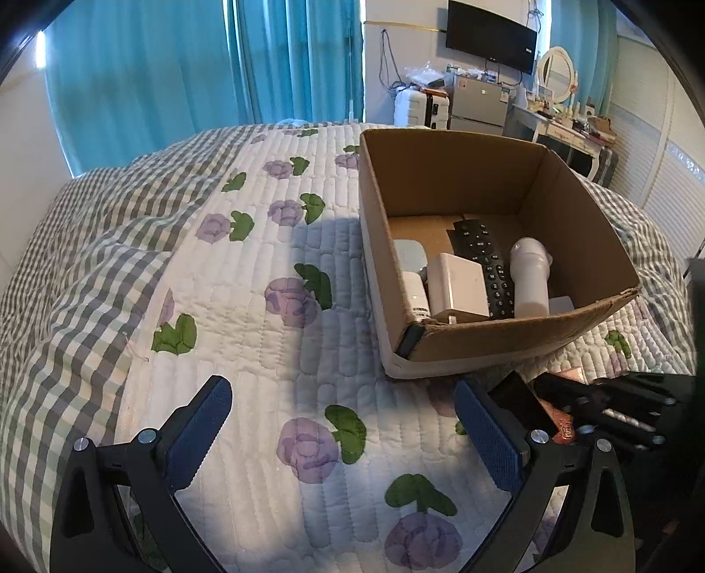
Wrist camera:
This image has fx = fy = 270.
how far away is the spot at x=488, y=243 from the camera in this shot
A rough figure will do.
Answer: ~10 in
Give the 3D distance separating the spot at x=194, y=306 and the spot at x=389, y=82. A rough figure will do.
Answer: ~76 in
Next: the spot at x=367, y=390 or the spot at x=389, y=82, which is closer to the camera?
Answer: the spot at x=367, y=390
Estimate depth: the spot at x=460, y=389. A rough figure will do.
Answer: ~4 in
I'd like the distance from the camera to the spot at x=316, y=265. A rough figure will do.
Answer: ~9 in
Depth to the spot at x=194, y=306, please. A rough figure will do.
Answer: ~7 in
